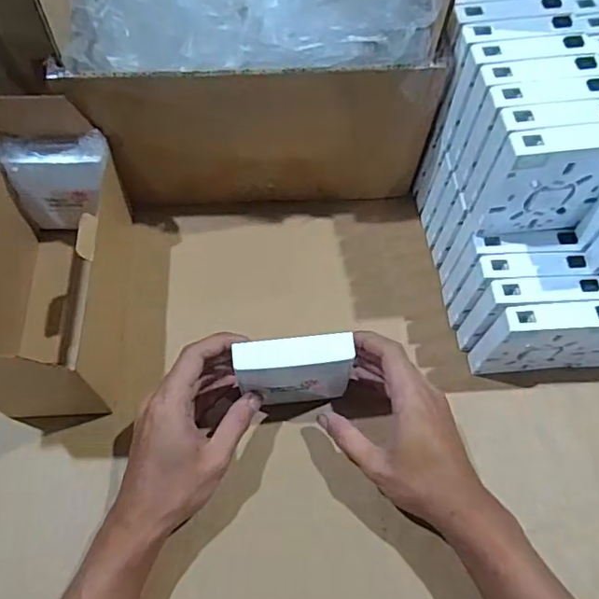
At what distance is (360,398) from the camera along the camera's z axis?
456 mm

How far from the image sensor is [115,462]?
419 mm

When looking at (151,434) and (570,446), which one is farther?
(570,446)

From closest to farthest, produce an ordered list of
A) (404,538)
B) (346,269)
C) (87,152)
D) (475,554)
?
(475,554), (404,538), (87,152), (346,269)

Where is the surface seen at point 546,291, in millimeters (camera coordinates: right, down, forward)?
(182, -5, 414)

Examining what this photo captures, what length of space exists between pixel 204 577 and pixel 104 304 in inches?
9.65

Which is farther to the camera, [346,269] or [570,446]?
[346,269]

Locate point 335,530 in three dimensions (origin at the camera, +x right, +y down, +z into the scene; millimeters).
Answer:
(28, 179, 409)

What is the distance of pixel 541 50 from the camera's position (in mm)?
408

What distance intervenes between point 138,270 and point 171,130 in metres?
0.128

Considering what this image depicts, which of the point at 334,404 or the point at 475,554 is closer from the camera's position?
the point at 475,554

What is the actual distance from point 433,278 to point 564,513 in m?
0.223

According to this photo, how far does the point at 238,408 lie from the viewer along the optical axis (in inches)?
15.69

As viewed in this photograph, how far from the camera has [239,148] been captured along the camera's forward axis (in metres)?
0.510

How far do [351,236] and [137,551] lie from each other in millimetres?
337

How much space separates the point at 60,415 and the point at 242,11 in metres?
0.348

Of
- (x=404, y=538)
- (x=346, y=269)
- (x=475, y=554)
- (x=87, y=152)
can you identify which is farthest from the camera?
(x=346, y=269)

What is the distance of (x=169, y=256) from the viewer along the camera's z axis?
1.694ft

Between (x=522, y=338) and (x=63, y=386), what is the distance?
366 mm

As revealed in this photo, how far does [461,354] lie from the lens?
47.4 cm

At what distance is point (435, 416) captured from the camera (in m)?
0.379

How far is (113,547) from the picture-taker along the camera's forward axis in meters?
0.337

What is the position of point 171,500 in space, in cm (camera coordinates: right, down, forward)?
(-8.8, 13.7, 35.6)
